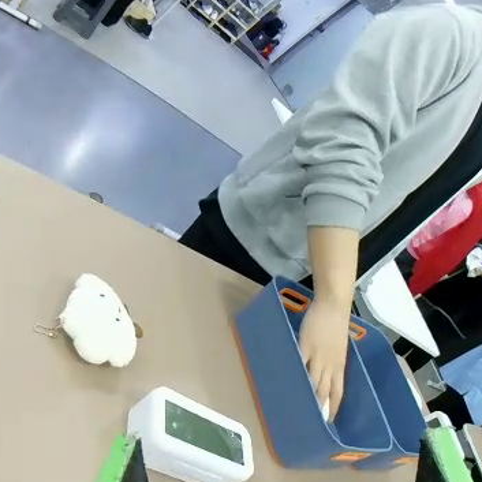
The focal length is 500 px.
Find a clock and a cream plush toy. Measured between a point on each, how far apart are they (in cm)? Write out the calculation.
Clock: pixel (198, 447), depth ≈ 46.6 cm
Cream plush toy: pixel (96, 318), depth ≈ 46.3 cm
Difference in the image plane ≈ 16.1 cm
Depth difference = 46.6 - 46.3 = 0.3 cm
Distance = sqrt(difference in the image plane^2 + depth difference^2) = sqrt(16.1^2 + 0.3^2) = 16.1 cm
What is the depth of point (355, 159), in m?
0.668
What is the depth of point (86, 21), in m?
2.507
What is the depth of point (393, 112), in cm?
66.8
